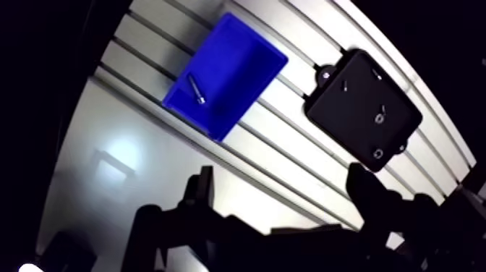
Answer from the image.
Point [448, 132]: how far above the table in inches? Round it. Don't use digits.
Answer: zero inches
